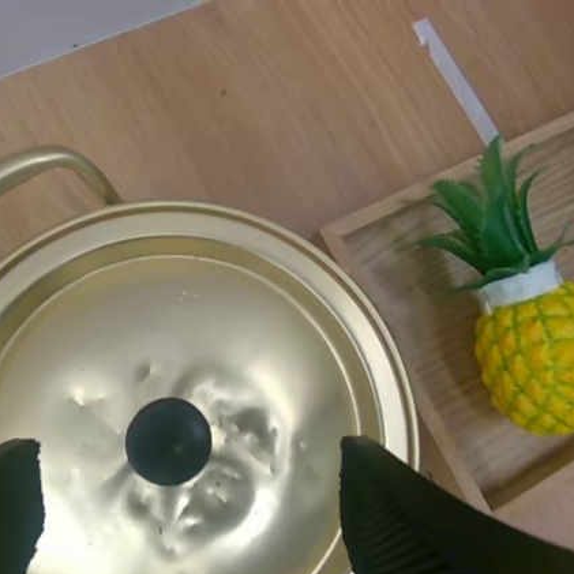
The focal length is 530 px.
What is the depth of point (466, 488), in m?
0.242
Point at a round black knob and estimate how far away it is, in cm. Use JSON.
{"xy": [169, 443], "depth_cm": 16.6}
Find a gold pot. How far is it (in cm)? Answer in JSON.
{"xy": [142, 303], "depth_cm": 19.0}
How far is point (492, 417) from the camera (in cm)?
26.6
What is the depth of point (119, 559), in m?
0.172
